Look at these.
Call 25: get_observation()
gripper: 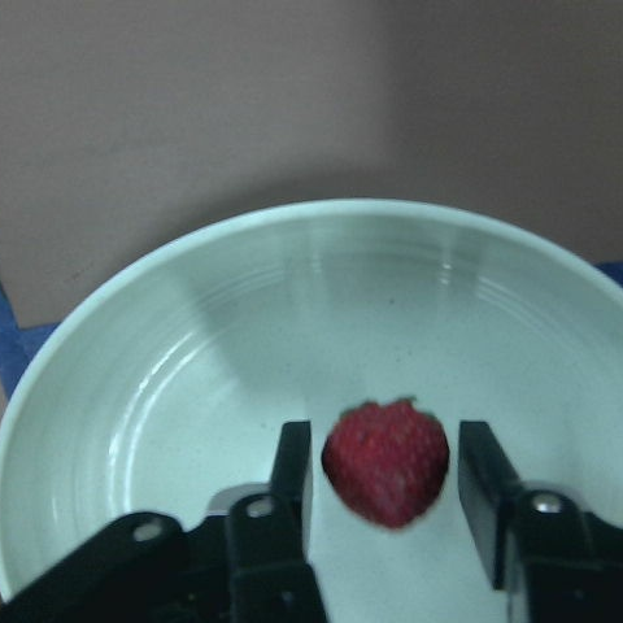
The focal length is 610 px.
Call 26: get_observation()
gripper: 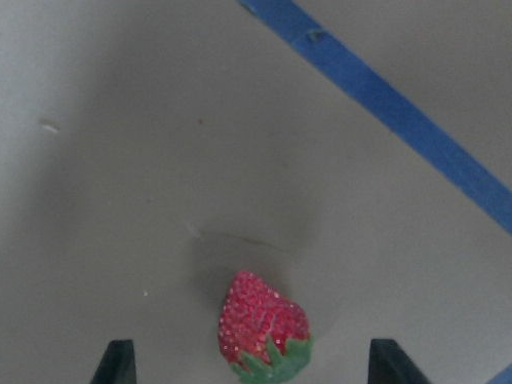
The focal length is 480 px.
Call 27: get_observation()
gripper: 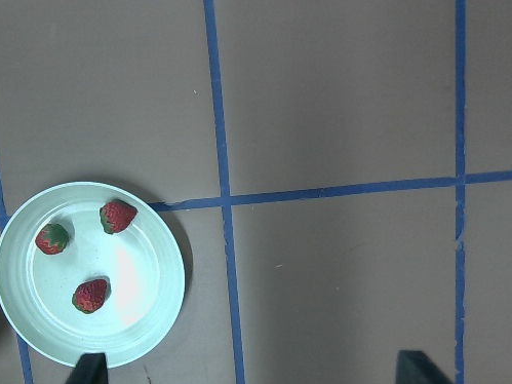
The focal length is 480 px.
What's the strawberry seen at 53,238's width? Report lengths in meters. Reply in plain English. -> The strawberry seen at 53,238 measures 0.031 m across.
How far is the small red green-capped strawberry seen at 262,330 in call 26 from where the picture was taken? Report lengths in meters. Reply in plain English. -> The distance between the lens and the small red green-capped strawberry seen at 262,330 in call 26 is 0.160 m.
